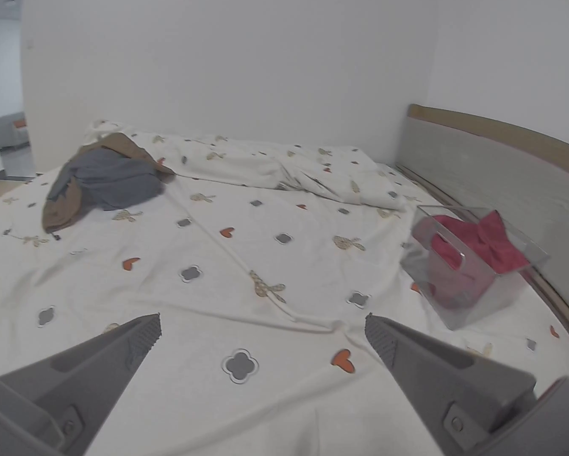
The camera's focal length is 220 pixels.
What's the length of the vector from pixel x=297, y=302 to pixel x=450, y=157 (centimetres)? Format: JSON
Answer:
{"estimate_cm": 100.6}
camera to pixel x=409, y=269 distance pls
Measure in centimetres. Format: JSON
Answer:
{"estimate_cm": 47.5}
If you stretched a string from pixel x=236, y=89 straight to pixel x=187, y=47, how long would it be (centimetres)? Format: JSON
Answer:
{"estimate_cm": 38.5}
Which has the lower depth value, pixel x=187, y=47 or pixel x=110, y=191? Format: JSON
Answer:
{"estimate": "pixel x=110, y=191"}
Quick one: depth of pixel x=297, y=302 (centimetres)? Format: JSON
Answer:
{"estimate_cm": 37.9}
What is the distance between the camera and pixel x=137, y=279 (centimetres)? Format: JSON
Answer:
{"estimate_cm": 35.7}
What's the camera's distance to pixel x=450, y=157 (centimetres)? Format: JSON
Answer:
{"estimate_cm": 87.1}
